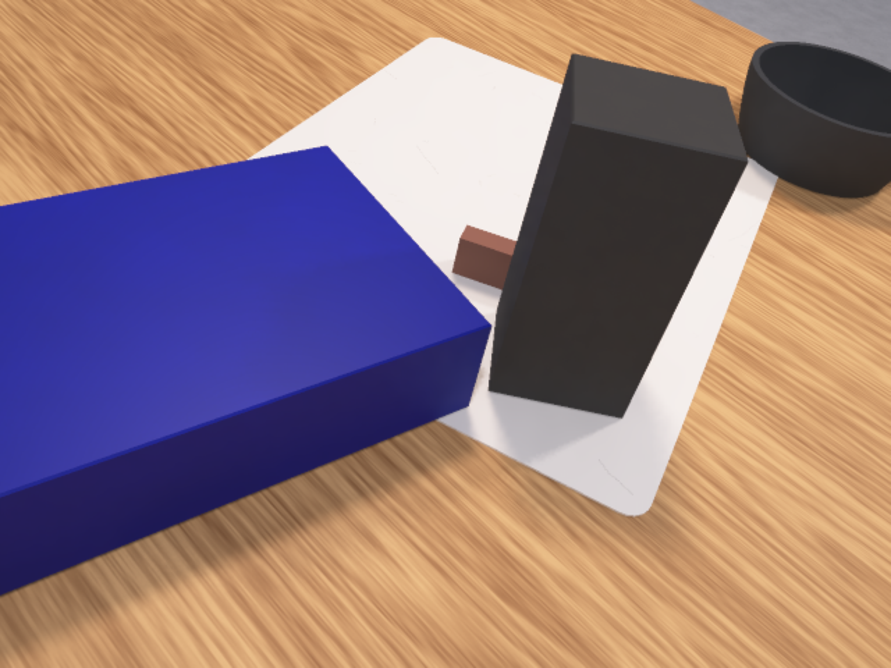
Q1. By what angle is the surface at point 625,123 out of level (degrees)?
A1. 0

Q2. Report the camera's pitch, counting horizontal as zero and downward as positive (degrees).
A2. 43

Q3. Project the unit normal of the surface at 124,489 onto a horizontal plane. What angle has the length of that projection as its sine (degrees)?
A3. 90

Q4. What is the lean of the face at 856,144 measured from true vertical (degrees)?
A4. 8

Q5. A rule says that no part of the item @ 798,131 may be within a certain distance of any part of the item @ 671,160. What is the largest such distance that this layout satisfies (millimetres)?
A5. 213

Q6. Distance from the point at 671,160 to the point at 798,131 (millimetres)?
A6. 288

